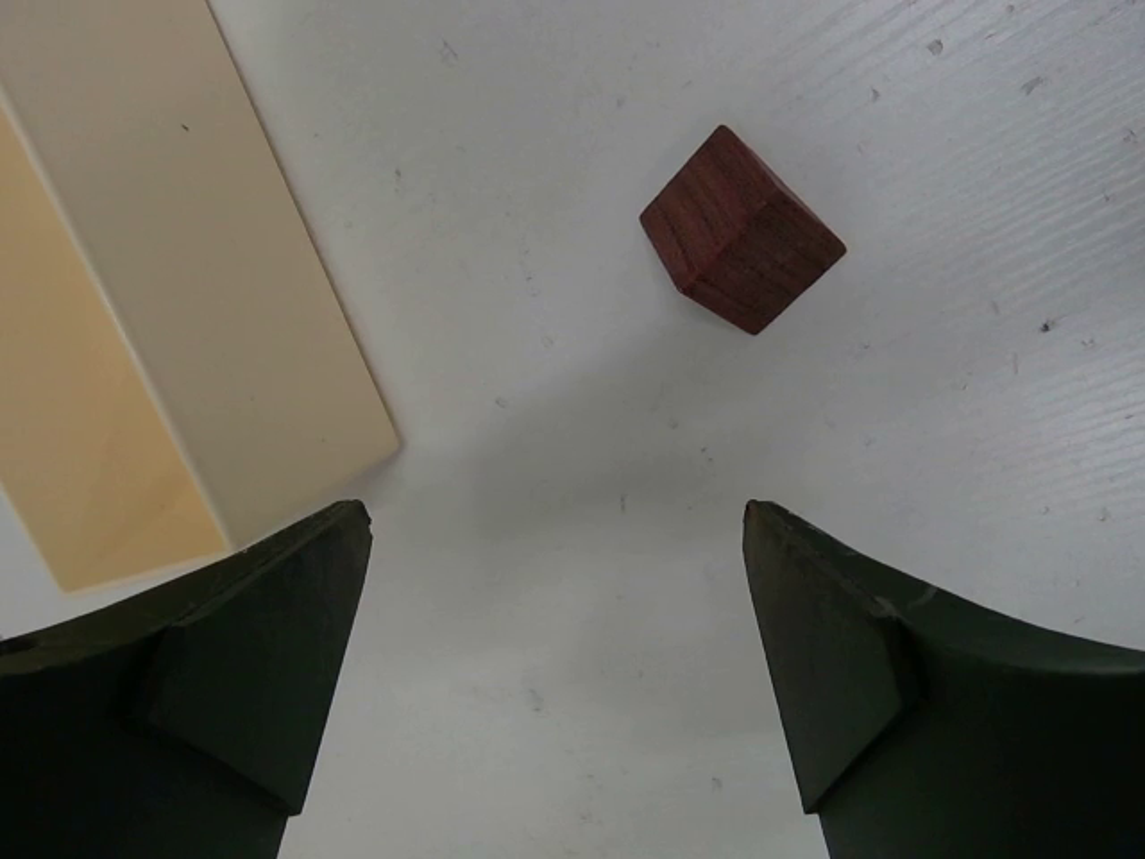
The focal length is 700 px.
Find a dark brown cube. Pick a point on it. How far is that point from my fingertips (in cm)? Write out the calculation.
Where the fingertips would meet: at (550, 516), depth ≈ 14.9 cm
Dark brown cube: at (741, 246), depth ≈ 15.0 cm
Ahead = object depth - fingertip depth = 15.0 - 14.9 = 0.1 cm
Right of the fingertips ≈ 4.1 cm
Down from the fingertips ≈ -5.8 cm
Distance = √(ahead² + right² + down²) = √(0.1² + 4.1² + (-5.8)²) = 7.1 cm
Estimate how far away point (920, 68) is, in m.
0.142
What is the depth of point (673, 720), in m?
0.221
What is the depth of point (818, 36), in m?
0.146
